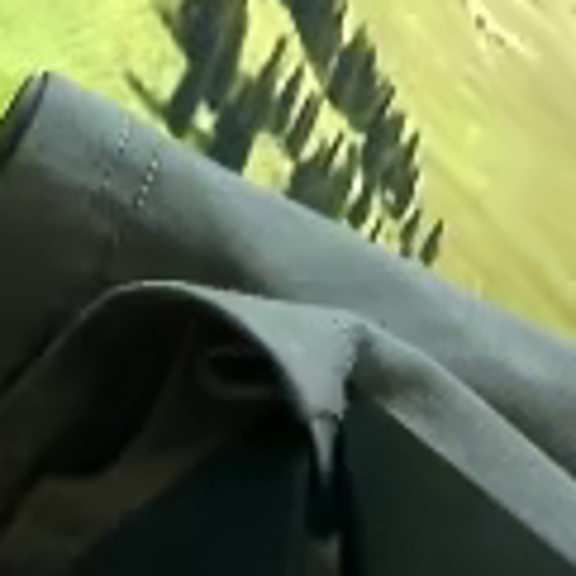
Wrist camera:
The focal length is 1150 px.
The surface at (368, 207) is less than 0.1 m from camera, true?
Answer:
no
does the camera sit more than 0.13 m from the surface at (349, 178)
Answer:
yes
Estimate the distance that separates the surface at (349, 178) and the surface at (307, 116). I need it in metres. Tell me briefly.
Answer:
Estimated: 0.017 m.
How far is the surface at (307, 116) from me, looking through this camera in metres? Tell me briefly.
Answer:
Looks like 0.233 m.
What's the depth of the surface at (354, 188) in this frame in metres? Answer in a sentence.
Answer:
I'd say 0.241 m.
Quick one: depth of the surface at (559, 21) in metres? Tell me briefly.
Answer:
0.258 m.
